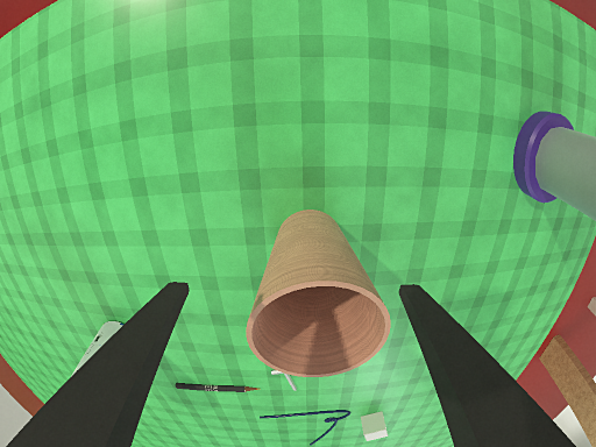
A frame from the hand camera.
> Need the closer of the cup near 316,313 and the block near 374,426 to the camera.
Going with the cup.
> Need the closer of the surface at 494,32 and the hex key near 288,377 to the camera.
Going with the surface at 494,32.
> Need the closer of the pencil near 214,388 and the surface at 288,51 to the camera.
Going with the surface at 288,51.
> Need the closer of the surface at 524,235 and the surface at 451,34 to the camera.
Going with the surface at 451,34.
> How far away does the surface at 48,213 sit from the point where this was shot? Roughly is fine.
Around 22 centimetres.
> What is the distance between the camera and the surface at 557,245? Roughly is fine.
Close to 25 centimetres.
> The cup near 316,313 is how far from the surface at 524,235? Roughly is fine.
I'd say 25 centimetres.
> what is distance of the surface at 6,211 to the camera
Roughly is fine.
22 centimetres or so.
